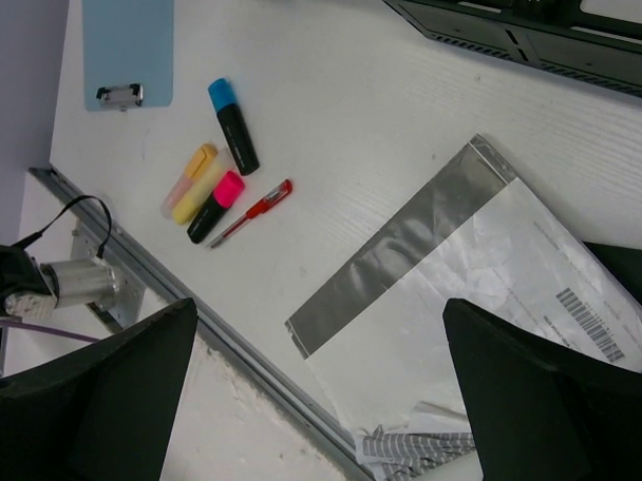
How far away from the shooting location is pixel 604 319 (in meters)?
0.247

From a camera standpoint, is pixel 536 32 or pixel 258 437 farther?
pixel 258 437

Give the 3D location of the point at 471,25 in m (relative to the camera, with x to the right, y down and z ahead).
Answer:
(0.088, -0.126, 0.242)

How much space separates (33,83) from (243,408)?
2.076 ft

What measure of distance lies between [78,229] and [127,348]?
0.656 m

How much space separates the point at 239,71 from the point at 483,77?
0.255 metres

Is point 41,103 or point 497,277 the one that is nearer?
point 497,277

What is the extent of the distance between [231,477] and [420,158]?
433mm

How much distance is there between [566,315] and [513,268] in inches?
1.72

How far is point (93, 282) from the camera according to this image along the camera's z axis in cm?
58.3

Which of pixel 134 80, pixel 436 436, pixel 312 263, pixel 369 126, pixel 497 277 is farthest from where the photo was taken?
pixel 134 80

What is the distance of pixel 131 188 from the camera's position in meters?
0.579

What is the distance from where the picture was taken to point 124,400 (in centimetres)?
9.5

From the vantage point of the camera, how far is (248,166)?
43.0 cm

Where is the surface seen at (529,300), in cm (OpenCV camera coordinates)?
(14.1, 4.0, 27.7)

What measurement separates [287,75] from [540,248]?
0.907 ft

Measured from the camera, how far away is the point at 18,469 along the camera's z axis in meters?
0.063

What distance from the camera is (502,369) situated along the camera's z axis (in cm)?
10.1

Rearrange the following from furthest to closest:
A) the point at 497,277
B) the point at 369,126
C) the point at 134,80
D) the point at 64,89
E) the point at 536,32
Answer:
the point at 64,89, the point at 134,80, the point at 369,126, the point at 497,277, the point at 536,32

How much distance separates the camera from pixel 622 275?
26.0 cm

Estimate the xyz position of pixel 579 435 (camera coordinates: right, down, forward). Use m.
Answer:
(0.045, 0.034, 0.071)

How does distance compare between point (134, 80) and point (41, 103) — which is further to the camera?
point (41, 103)

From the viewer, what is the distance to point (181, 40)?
1.612ft
